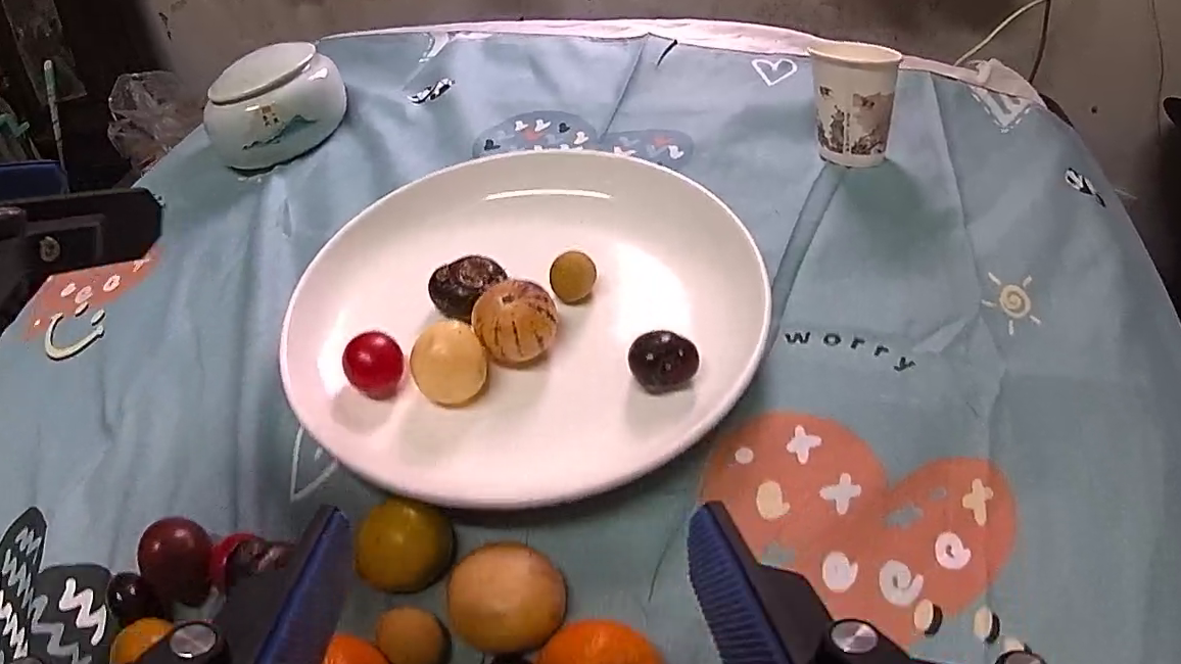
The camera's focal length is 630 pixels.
- Would the paper cup lead if the paper cup and the pale round fruit @ (508, 593) got reeled in toward the camera together?
A: yes B: no
- B
- Swiping on a touchscreen showing this image from the paper cup straight over to the pale round fruit @ (508, 593), would the swipe go right or left?
A: right B: left
- B
- When the pale round fruit @ (508, 593) and the paper cup are slid together sideways, which edge of the paper cup makes contact, right or left?
A: right B: left
- B
- With y measured upward from the image's bottom edge, which of the paper cup or the pale round fruit @ (508, 593) comes first when sorting by y descending?
A: the pale round fruit B: the paper cup
- B
- By the rule that equal-sized things look smaller with distance, which of two equal-sized objects at these positions would seem largest, the pale round fruit @ (508, 593) or the paper cup?
A: the pale round fruit B: the paper cup
- A
